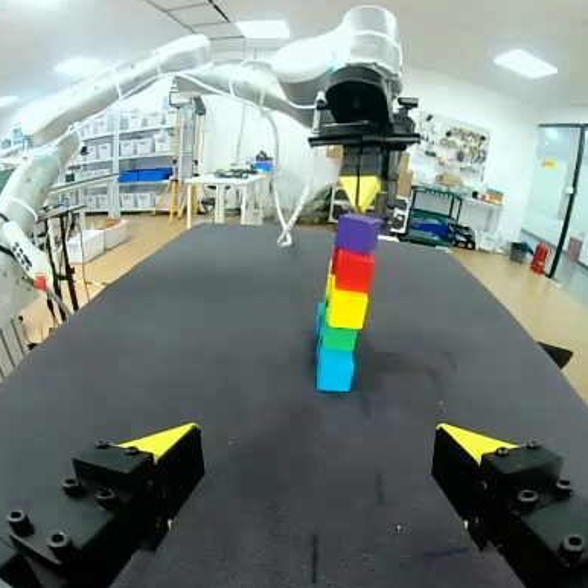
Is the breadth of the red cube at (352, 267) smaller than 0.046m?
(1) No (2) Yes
(2)

